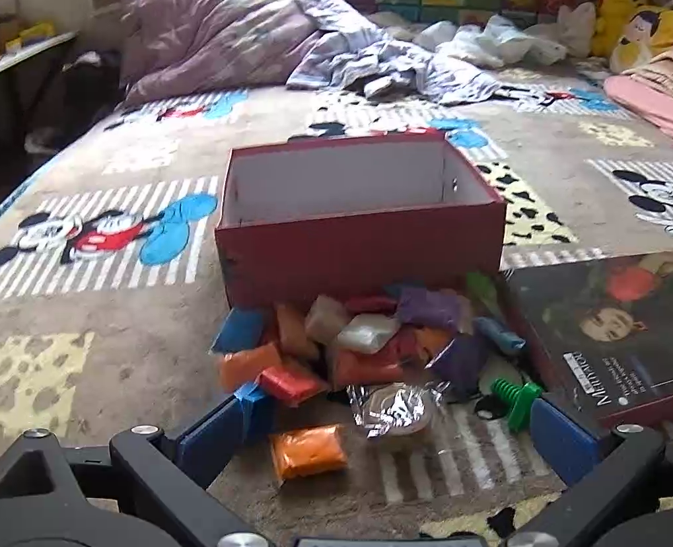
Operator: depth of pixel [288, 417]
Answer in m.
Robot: 0.397 m
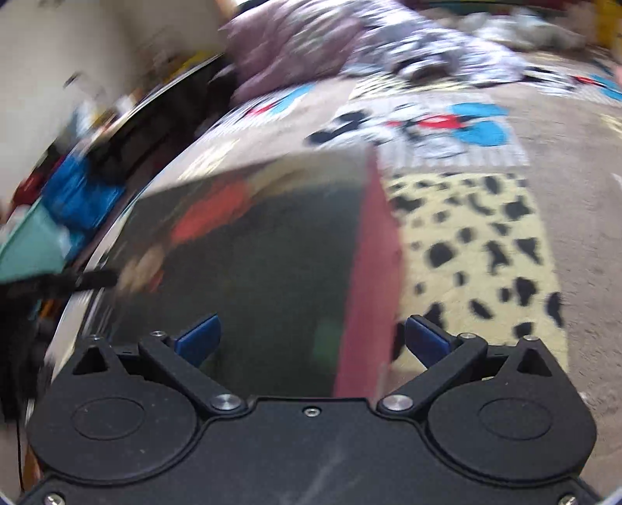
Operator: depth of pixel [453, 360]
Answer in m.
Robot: 0.072 m
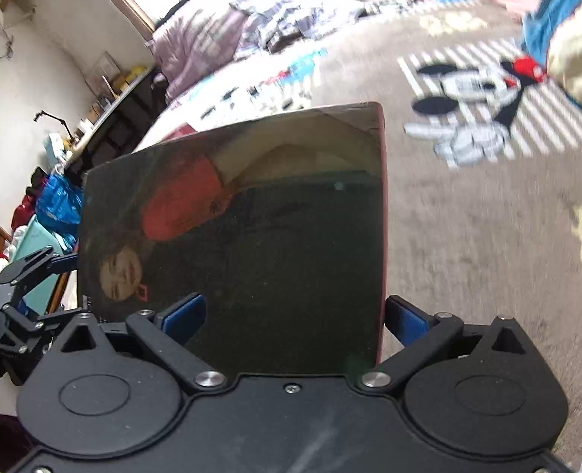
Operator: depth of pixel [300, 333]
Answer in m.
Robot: 0.114 m
